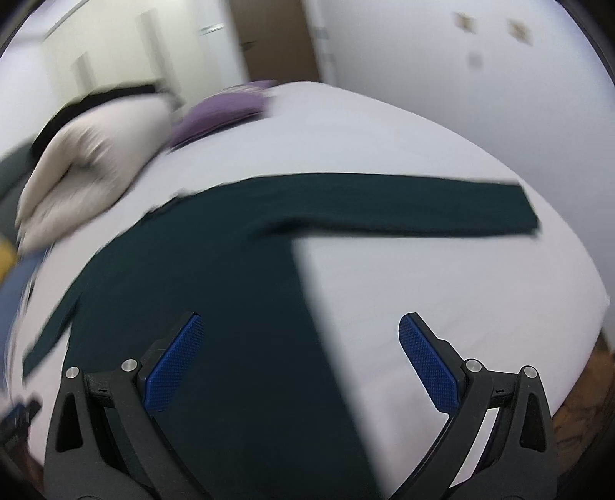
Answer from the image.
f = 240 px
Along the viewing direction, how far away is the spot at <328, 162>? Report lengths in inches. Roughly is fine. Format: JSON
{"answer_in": 16}
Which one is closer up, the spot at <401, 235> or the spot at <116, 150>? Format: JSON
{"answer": "spot at <401, 235>"}
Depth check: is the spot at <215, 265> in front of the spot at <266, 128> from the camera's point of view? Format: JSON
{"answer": true}
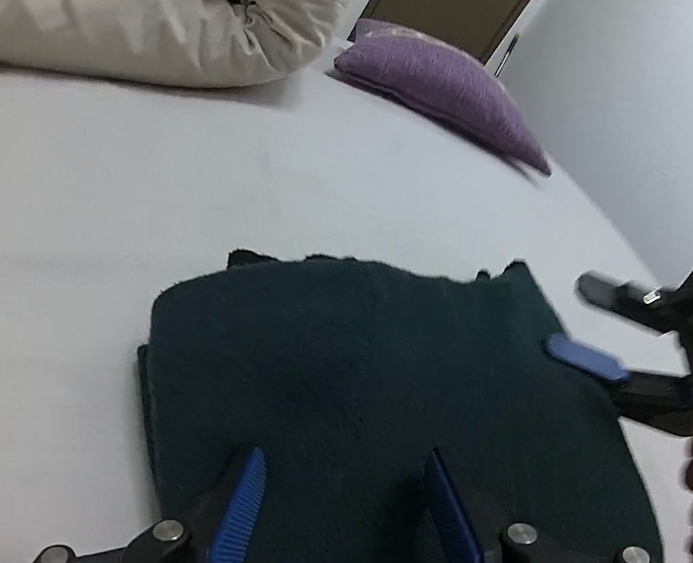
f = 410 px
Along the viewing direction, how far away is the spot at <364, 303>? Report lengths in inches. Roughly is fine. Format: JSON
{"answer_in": 6}
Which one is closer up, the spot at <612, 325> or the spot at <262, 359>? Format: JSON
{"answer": "spot at <262, 359>"}
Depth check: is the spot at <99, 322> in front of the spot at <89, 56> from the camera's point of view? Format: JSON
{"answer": true}
